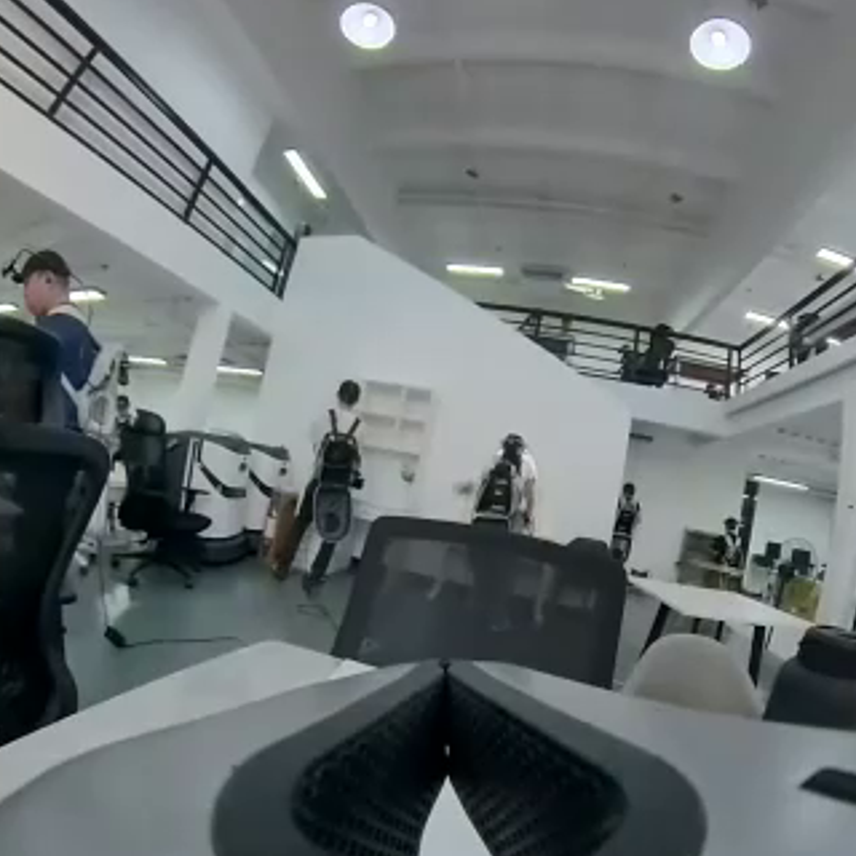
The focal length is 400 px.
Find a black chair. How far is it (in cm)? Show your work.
Pixel: (480, 597)
Opposite edges: (352, 585), (621, 611)
Apparent span = √((621 − 352)² + (611 − 585)²) = 270 px
Actual span ≈ 46.3 cm
Distance = focal length × actual span ÷ apparent span = 400 × 46.3 ÷ 270 = 68.6 cm
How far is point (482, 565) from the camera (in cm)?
68.2
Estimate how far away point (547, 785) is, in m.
0.066
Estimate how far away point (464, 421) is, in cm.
370.1
